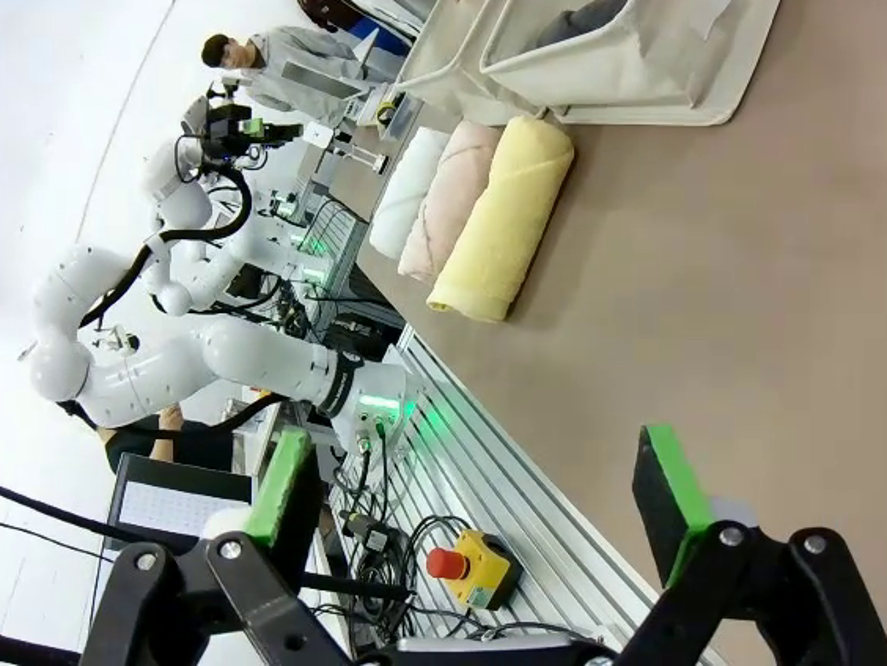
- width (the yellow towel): 7.7 centimeters
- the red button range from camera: 63.0 centimeters
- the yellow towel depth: 55.6 centimeters
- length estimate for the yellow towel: 21.0 centimeters
